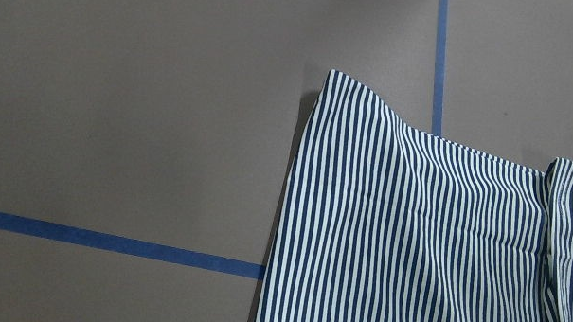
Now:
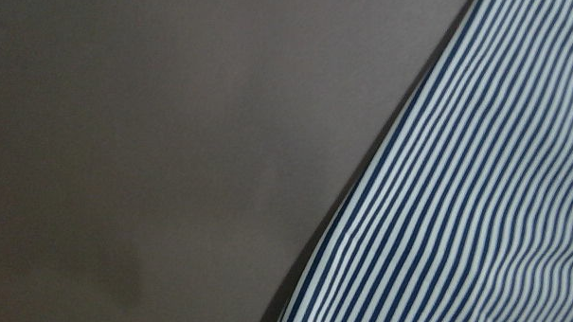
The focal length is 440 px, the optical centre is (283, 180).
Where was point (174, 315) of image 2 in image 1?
out of view
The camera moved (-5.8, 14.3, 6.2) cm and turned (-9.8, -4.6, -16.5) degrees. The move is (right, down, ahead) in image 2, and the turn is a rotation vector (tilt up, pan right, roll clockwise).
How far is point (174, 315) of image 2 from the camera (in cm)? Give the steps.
Same point in image 1: out of view, so can't triangulate
Estimated depth: about 21.4 cm
